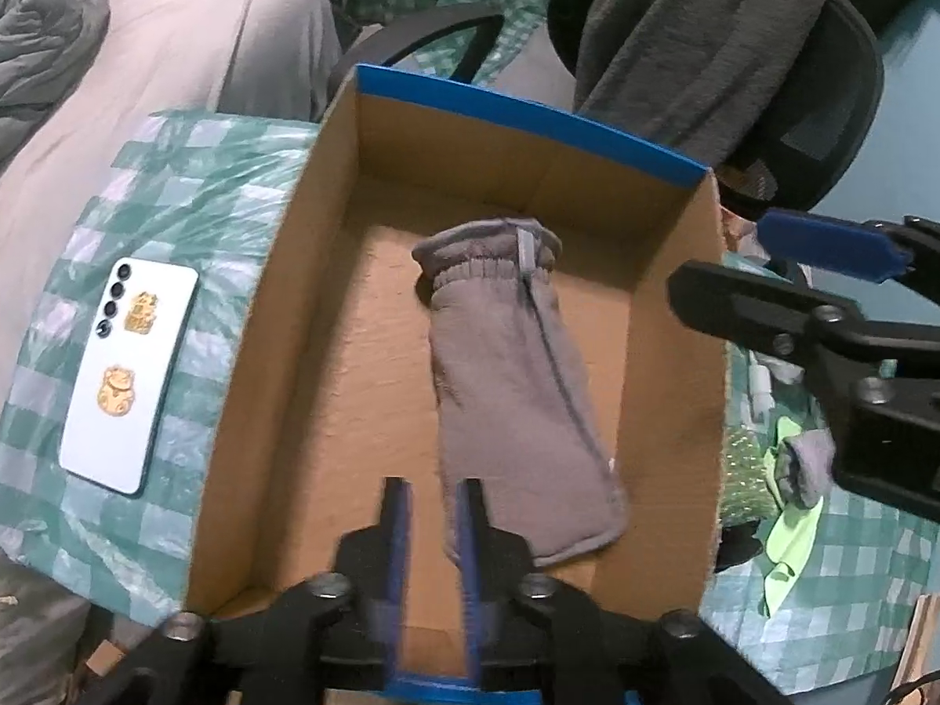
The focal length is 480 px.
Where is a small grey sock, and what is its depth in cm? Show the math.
Location: (510, 378)
Edge pixels: (439, 411), (586, 374)
Apparent size = √((586 − 439)² + (411 − 374)²) = 152 px
Physical size ≈ 9.3 cm
Depth = focal length × physical size ÷ apparent size = 480 × 9.3 ÷ 152 = 29.4 cm
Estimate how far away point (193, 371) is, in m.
0.291
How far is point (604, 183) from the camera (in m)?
0.280
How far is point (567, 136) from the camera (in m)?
0.252
